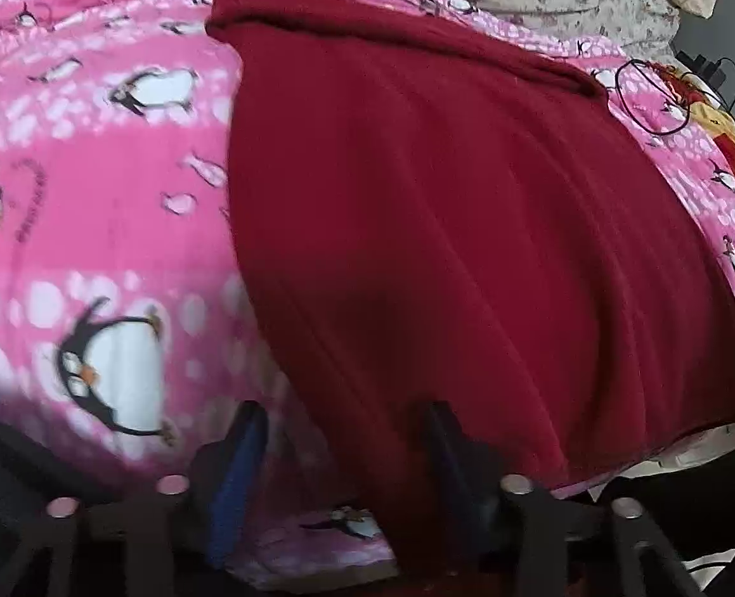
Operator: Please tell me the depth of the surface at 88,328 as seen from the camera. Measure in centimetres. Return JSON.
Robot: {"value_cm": 11.2}
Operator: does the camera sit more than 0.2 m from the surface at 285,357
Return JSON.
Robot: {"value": false}
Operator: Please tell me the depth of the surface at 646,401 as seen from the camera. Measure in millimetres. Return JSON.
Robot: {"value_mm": 144}
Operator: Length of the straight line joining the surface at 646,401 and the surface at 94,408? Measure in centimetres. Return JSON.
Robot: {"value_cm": 23.0}
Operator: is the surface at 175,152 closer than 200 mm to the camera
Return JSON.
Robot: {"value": true}
